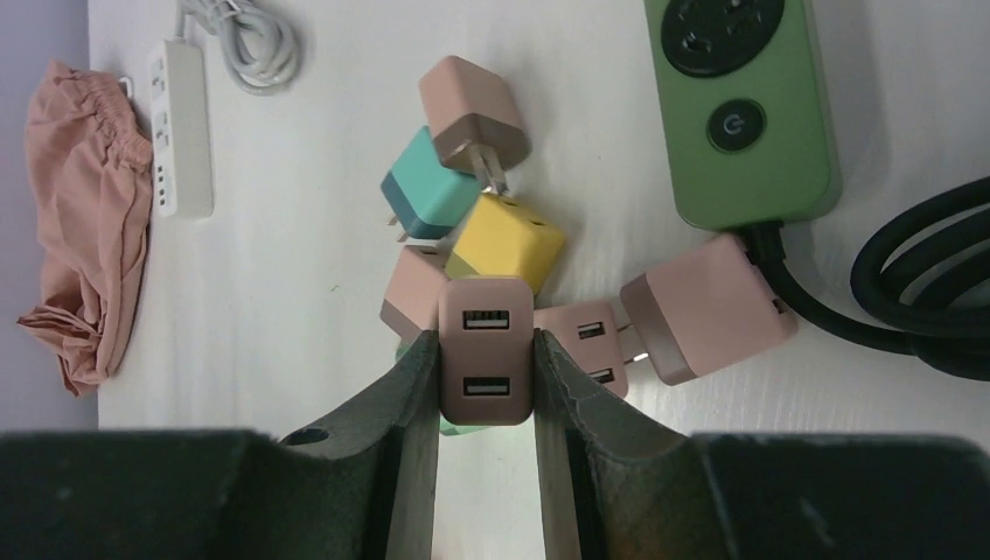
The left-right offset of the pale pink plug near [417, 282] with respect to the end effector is 1.4 inches to the left.
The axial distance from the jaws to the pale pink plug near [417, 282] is 3.2 inches.
